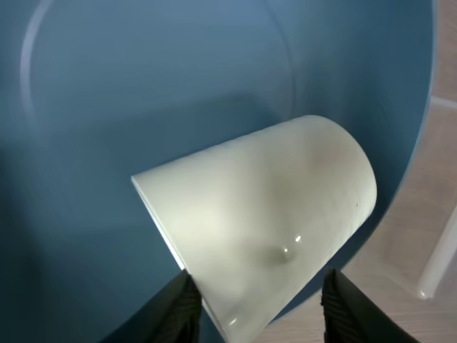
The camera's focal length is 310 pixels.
how far left or right do the fingers have to go to be in line with the blue bowl seen at (109,85)
Measure in cm.
Answer: left: 6.3 cm
Does the TCP fall short of the blue bowl seen at (109,85) after 8 cm along its heading?
Answer: no
Where is the blue bowl seen at (109,85) vertically relative to where my hand is pointing, in the wrist camera image? Measure in cm.
Answer: up: 4.8 cm
